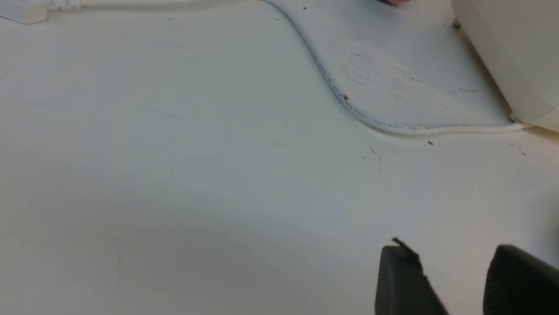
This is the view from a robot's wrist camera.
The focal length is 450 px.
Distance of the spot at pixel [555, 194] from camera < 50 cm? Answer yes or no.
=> yes
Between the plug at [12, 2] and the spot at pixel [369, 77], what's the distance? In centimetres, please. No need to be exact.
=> They're about 25 cm apart.
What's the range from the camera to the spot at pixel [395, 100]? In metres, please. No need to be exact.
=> That's 0.36 m.
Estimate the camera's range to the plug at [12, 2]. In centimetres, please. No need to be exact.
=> It's about 25 cm away.
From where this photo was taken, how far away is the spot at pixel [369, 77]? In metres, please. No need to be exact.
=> About 0.37 m.
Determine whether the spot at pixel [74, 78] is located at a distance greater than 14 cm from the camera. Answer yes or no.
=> yes
